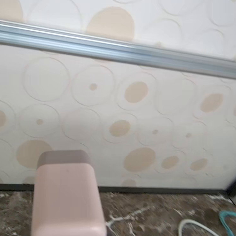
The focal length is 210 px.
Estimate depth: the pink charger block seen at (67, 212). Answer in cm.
It's 7.0 centimeters away.
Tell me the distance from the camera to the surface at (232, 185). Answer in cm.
It's roughly 94.0 centimeters from the lens.
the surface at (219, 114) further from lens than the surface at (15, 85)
yep
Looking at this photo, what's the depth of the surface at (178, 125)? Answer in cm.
67.4 centimeters, roughly.
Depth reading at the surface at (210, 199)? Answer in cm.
About 84.8 centimeters.
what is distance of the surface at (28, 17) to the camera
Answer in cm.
36.8 centimeters.
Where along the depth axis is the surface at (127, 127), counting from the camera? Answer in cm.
It's about 62.1 centimeters away.
